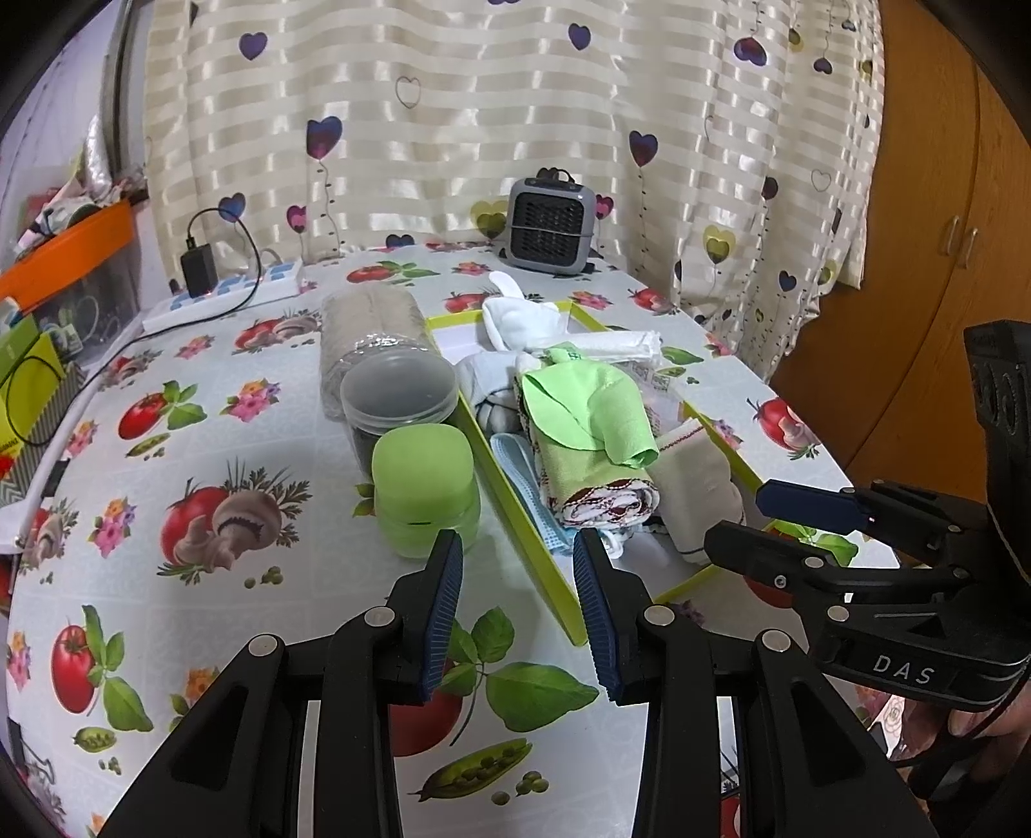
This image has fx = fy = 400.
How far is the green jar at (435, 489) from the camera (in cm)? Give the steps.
Real size ≈ 4.6 cm
Opposite edges: (374, 497), (476, 484)
Size in pixels = √((476 − 374)² + (497 − 484)²) = 103 px
Depth = focal length × real size / size in pixels = 400 × 4.6 / 103 = 17.9 cm
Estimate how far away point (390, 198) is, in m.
0.50
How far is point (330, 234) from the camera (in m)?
0.52
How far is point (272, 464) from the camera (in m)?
0.24
